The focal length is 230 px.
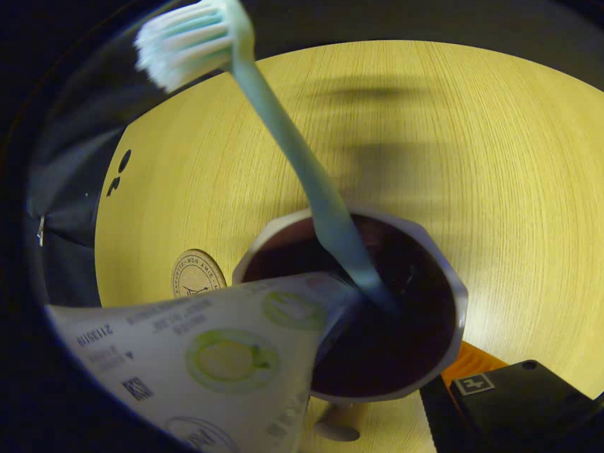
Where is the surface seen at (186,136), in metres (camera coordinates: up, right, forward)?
(0.133, -0.168, 0.262)

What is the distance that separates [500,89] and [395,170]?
0.162 metres

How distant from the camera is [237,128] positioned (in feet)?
0.733

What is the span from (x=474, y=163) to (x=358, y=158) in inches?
3.64

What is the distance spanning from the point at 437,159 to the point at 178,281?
0.289 meters

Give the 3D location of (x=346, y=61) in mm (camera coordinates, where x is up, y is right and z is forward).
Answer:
(205, 32, 187)

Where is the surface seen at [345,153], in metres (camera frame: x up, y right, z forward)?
(0.067, 0.032, 0.173)

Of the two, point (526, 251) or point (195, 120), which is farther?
point (195, 120)

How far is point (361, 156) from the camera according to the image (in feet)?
0.549

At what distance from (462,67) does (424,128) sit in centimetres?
11.6

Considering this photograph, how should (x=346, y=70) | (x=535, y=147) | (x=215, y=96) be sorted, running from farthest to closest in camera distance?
(x=215, y=96)
(x=346, y=70)
(x=535, y=147)

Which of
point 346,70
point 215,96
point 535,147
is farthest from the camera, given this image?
point 215,96

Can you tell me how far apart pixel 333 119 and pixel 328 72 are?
0.081m

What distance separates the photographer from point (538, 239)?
10.2 centimetres

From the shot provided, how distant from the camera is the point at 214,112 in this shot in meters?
0.247

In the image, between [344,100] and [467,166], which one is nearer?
[467,166]

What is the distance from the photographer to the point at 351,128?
0.570 feet

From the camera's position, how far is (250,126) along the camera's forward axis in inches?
8.52

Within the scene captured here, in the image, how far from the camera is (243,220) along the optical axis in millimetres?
200

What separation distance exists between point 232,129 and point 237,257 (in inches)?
6.00

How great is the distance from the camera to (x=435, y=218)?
139 mm

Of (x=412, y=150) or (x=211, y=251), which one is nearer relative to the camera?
(x=412, y=150)

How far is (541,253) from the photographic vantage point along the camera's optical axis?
0.327 ft
